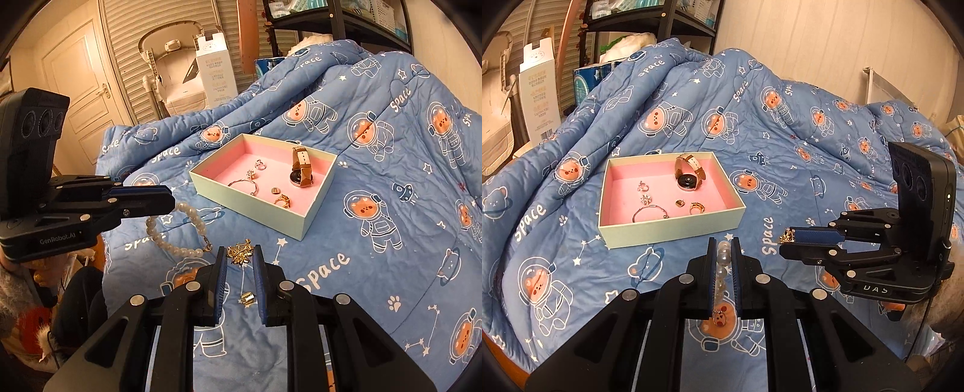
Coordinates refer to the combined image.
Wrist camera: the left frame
- how far the small gold clip at pixel <248, 299> from the tall white carton at pixel <218, 75>
Tell me briefly.
- Close to 654 millimetres.
- whats closer to the camera the gold brooch-like ornament at pixel <240, 254> or the small gold clip at pixel <248, 299>
Tell me briefly.
- The gold brooch-like ornament is closest.
- Distance of the tall white carton at pixel <218, 75> from the lens? Tell me briefly.
- About 529 millimetres from the camera.
- What's the distance to pixel <196, 142> from the camera position? Tell me briefly.
- Roughly 393 millimetres from the viewpoint.
- Please report the distance between the lens and pixel <128, 182>. Tell me briefly.
- Estimated at 353 millimetres.
